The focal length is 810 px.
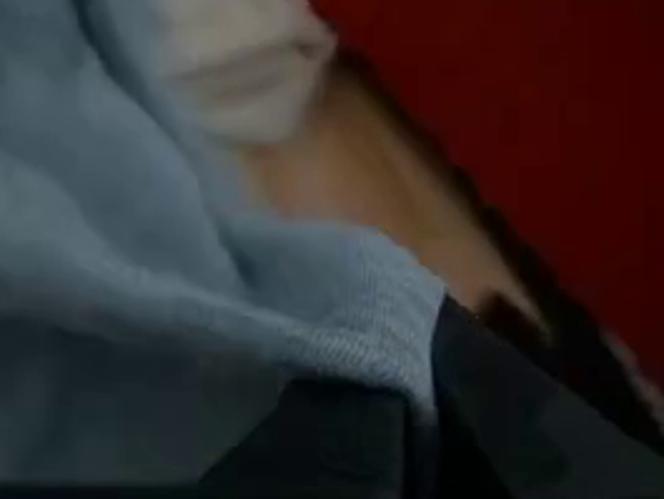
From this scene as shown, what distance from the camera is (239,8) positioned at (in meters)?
0.47

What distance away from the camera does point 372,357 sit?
8.3cm

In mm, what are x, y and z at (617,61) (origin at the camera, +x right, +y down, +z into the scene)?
(132, -87, 372)

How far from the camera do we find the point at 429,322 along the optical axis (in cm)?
9.4

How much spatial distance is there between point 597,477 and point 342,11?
464 millimetres

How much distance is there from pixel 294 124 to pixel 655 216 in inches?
8.14

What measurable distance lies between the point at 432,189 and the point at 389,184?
29mm

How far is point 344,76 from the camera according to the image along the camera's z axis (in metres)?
0.53

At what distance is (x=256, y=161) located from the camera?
46.9 centimetres

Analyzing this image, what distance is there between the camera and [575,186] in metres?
0.43

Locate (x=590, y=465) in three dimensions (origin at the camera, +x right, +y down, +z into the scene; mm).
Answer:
(19, 16, 63)

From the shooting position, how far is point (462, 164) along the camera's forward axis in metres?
0.48

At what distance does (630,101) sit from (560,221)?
0.09 meters

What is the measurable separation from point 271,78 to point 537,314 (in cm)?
21.0

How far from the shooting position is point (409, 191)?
0.50 metres

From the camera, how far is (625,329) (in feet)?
1.49

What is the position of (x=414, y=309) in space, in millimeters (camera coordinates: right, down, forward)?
(10, 7, 98)
